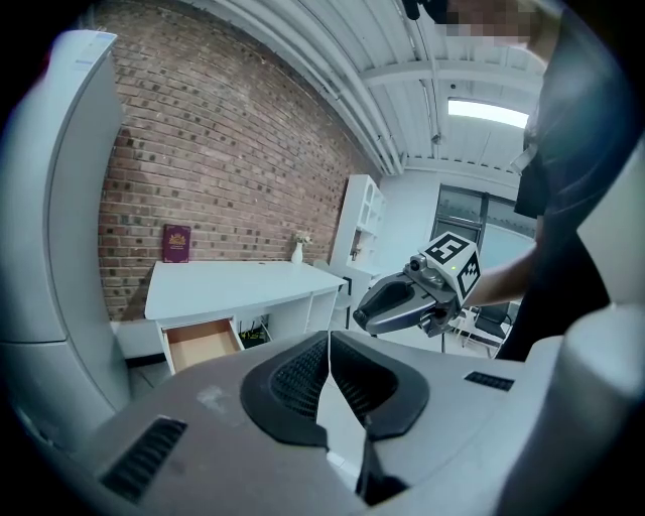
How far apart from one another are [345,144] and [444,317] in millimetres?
2151

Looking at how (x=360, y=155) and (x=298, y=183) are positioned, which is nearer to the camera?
(x=298, y=183)

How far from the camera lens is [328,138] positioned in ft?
4.717

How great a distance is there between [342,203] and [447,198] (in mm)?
2090

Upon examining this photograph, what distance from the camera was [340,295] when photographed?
5.476 ft

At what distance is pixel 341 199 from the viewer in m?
1.929

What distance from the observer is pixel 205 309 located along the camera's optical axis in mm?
451

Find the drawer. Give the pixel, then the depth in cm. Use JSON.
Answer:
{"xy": [200, 342], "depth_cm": 51.5}

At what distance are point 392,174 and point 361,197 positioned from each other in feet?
4.624

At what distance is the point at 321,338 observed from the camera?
0.097 metres

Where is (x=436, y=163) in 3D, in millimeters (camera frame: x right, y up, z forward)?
(2029, 1691, 2147)

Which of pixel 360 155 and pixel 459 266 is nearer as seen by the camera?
pixel 459 266

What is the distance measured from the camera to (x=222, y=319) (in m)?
0.575

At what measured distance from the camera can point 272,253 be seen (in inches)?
52.56

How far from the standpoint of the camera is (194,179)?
69.7 cm

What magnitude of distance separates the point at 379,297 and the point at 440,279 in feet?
0.311

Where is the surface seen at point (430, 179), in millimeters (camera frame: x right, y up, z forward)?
(1943, 1415, 2300)

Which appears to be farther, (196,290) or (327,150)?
(327,150)
